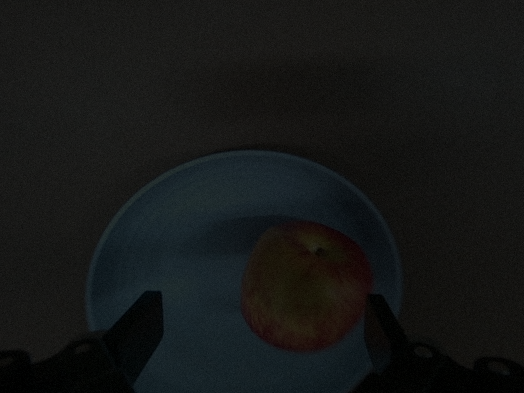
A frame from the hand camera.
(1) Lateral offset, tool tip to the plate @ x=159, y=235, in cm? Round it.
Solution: Left 7 cm
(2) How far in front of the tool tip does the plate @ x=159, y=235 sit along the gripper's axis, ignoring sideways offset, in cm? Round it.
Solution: Roughly 5 cm
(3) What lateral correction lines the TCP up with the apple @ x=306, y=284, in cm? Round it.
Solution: Right 2 cm
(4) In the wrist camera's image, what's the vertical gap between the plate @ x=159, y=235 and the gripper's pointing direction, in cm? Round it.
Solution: Up 3 cm
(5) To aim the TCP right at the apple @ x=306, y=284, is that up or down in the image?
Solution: Up
